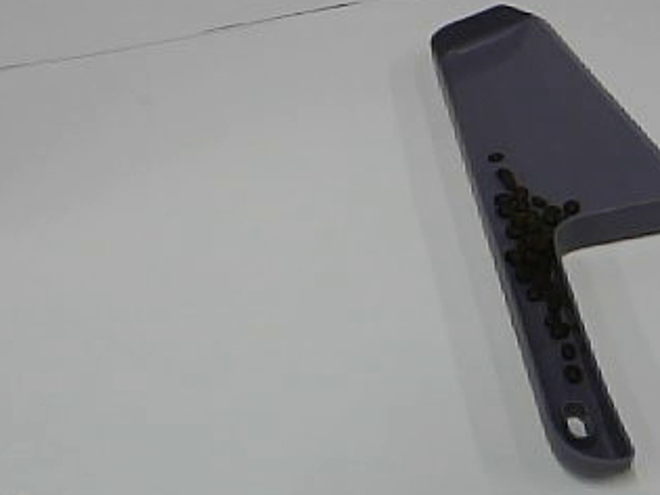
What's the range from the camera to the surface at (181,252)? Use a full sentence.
From where the picture was taken, the surface at (181,252) is about 0.571 m away.
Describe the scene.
A dark greyish-purple dustpan or scoop lies on a plain white surface at the right. Small dark pieces, resembling beans, are gathered along its side and down into its handle. The rest of the surface is empty, apart from a thin dark line near the top left.
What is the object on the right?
A dustpan or scoop.
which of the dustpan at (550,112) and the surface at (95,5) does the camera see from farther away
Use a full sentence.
In this photo, of the dustpan at (550,112) and the surface at (95,5), the more distant one is the surface at (95,5).
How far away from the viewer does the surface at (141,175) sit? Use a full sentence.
The scene depth at the surface at (141,175) is 0.624 m.
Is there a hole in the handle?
Yes, near its end.
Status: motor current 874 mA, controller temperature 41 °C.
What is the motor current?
The motor current is 874 mA.
